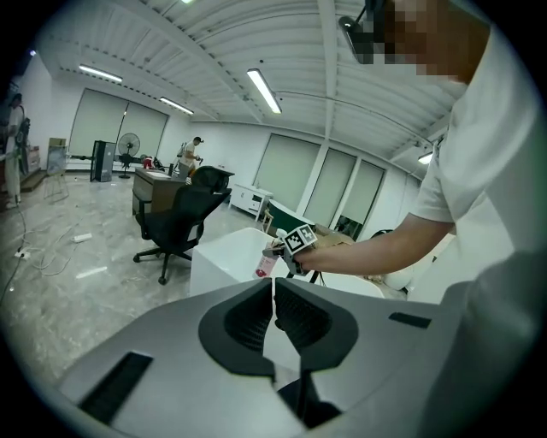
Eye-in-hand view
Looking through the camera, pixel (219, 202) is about 103.7 cm away.
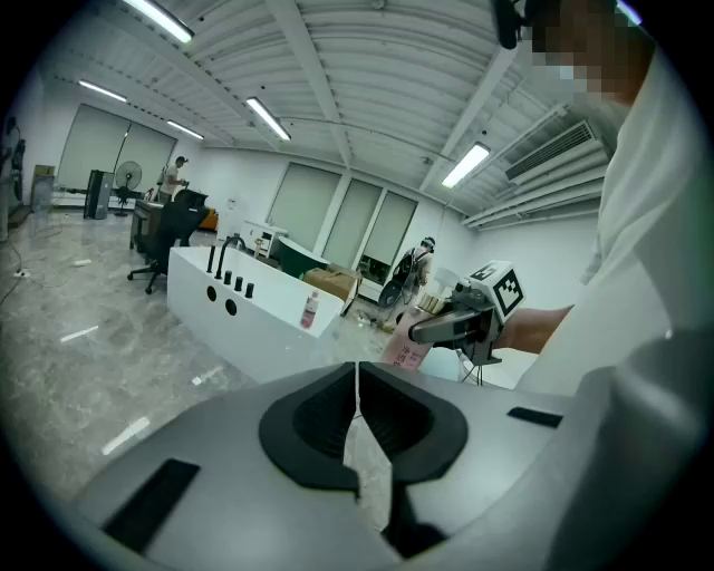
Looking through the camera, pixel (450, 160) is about 180.6 cm away.
